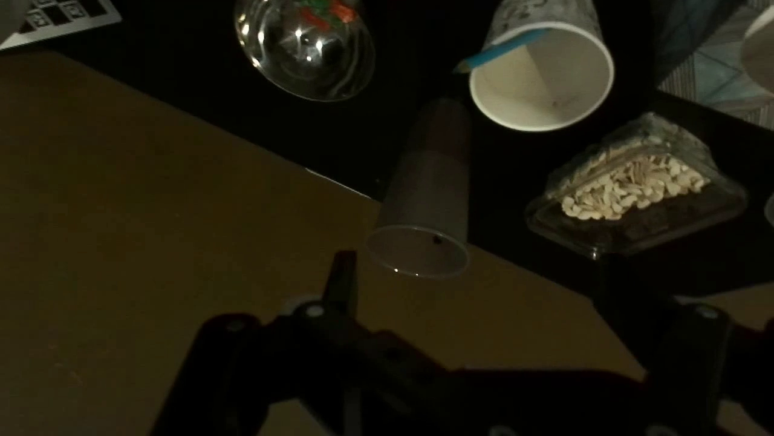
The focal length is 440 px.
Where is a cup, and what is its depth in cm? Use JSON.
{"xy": [415, 243], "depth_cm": 45.6}
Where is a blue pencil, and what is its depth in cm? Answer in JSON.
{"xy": [530, 35], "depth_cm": 26.1}
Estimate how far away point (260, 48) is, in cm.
38.0
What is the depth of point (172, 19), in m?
0.451
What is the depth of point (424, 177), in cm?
40.6
